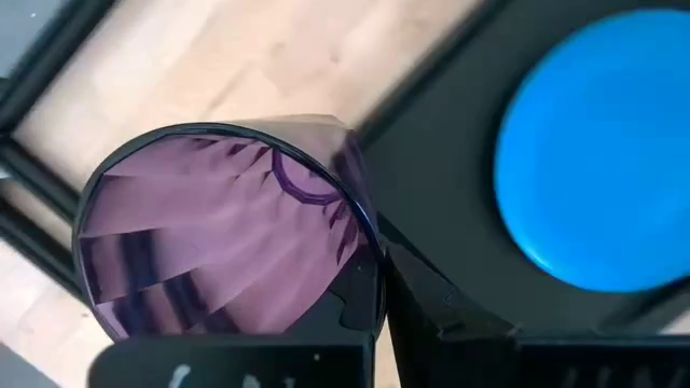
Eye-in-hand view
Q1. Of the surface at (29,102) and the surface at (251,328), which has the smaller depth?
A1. The surface at (251,328)

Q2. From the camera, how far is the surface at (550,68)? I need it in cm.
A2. 29.6 cm

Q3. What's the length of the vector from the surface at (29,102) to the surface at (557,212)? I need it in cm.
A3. 50.7 cm

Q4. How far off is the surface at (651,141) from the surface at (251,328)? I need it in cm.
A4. 38.8 cm

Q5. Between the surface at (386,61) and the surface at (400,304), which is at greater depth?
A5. The surface at (386,61)

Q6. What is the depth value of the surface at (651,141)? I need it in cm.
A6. 32.4 cm

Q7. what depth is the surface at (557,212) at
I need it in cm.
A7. 33.3 cm

